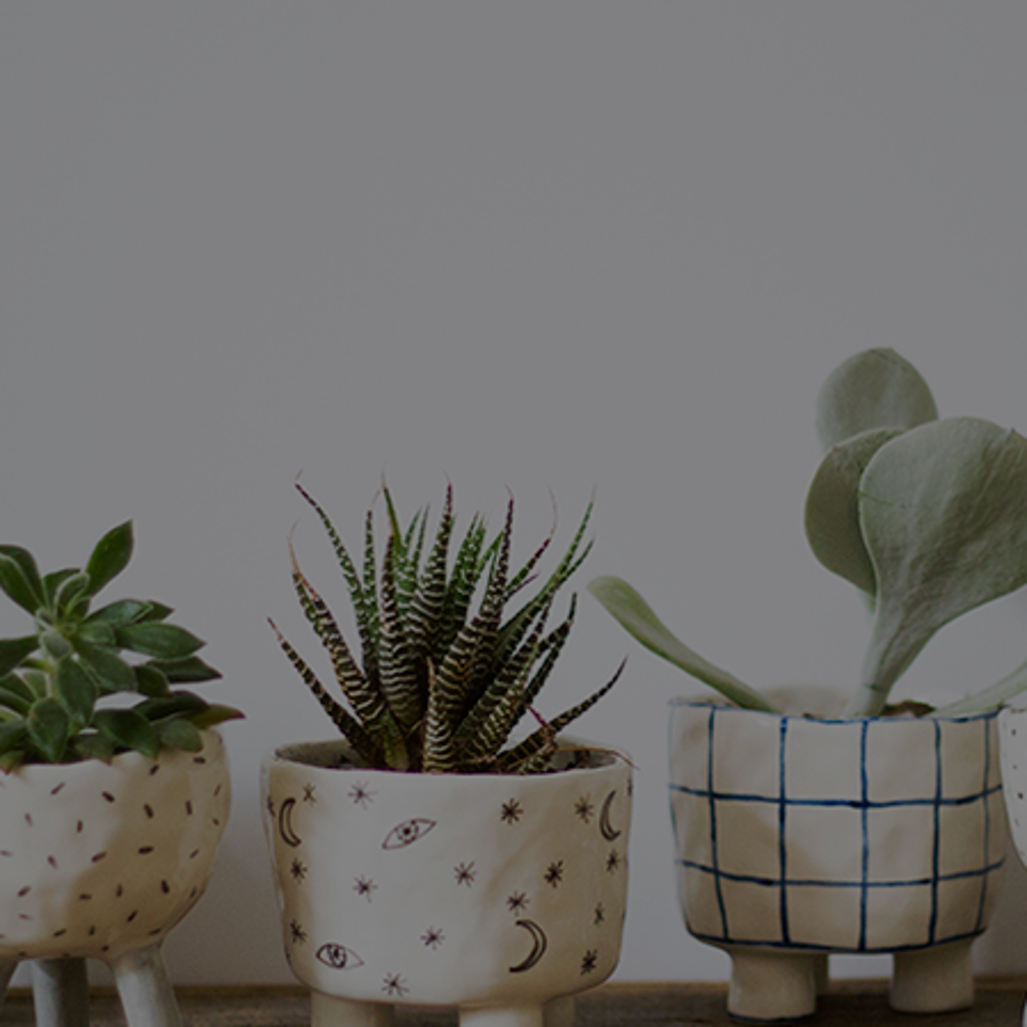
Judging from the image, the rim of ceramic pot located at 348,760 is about 10.3 centimetres long.
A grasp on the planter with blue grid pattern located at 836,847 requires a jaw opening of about 9.5 centimetres.
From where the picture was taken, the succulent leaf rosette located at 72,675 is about 55.8 centimetres away.
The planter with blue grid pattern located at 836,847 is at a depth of 60.9 centimetres.
